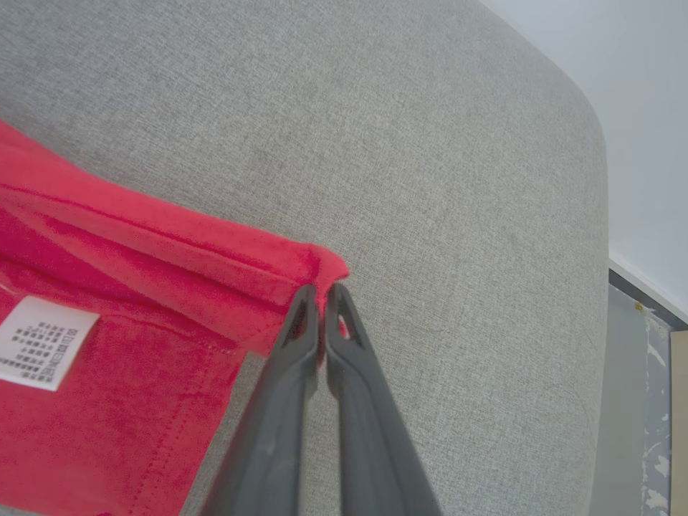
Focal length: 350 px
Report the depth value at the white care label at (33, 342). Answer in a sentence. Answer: The camera is separated from the white care label at (33, 342) by 11.3 centimetres.
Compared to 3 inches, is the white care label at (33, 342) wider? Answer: No.
